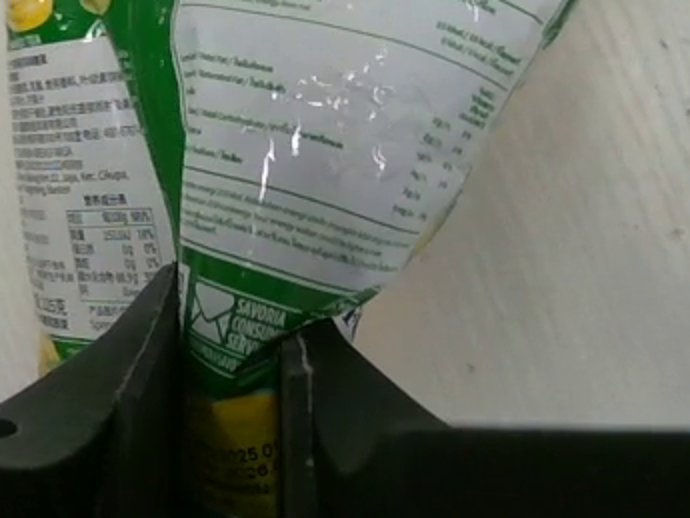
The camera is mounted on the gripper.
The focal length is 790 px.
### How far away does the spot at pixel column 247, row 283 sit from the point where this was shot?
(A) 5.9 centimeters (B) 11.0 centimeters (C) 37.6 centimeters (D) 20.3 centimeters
(B) 11.0 centimeters

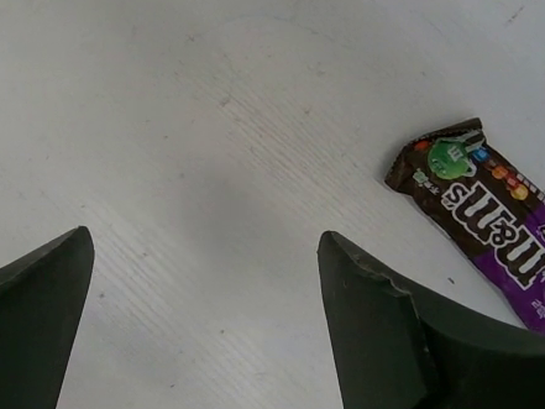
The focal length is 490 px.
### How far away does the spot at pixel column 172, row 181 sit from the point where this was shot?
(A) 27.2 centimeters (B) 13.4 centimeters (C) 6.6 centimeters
(A) 27.2 centimeters

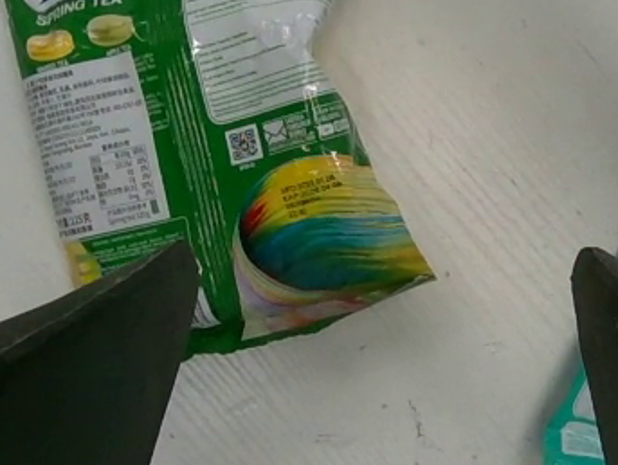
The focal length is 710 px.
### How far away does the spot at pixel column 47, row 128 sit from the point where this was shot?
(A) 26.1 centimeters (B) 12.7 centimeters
(A) 26.1 centimeters

